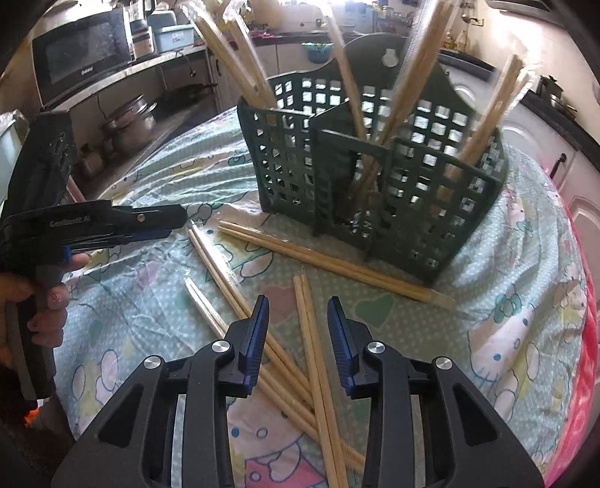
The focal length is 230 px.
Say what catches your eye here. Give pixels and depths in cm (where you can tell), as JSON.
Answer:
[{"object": "loose pale wooden chopstick pairs", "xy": [235, 301], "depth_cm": 16.1}, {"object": "patterned pastel cloth", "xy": [524, 300]}]

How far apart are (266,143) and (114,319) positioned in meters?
0.20

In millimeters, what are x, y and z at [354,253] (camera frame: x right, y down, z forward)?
(47, 6, 187)

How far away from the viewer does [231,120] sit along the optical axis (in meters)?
0.39

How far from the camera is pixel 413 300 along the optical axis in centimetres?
15.4

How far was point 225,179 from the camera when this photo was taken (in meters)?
0.26

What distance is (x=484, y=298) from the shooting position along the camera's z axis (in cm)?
14.5

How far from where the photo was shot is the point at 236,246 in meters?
0.20

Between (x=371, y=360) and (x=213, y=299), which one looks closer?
(x=371, y=360)

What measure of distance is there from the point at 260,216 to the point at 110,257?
18.3 cm

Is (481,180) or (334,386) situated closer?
(481,180)

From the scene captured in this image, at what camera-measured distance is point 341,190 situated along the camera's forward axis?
6.10 inches

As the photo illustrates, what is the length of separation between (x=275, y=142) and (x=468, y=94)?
0.97 meters

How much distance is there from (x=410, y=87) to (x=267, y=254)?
0.526 ft

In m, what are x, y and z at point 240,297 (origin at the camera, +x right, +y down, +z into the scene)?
(-0.042, 0.037, 0.162)

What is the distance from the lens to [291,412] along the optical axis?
0.371 ft

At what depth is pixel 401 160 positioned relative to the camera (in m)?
0.11

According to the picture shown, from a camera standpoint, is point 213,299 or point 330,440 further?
point 213,299
